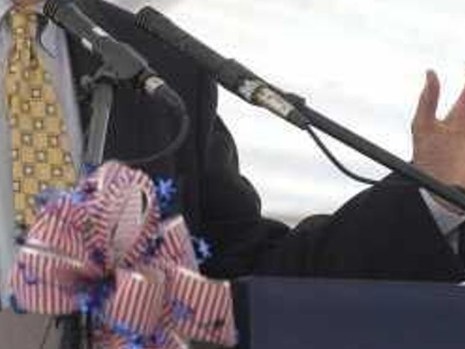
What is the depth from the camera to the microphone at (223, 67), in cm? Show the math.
Edge pixels: (136, 14), (308, 124)
Actual size across the view: about 22.9 cm
Size in pixels = sqrt((308 - 136)^2 + (124 - 14)^2) = 204 px
Focal length: about 4240 px
Distance = focal length * actual size / size in pixels = 4240 * 22.9 / 204 = 476.0 cm
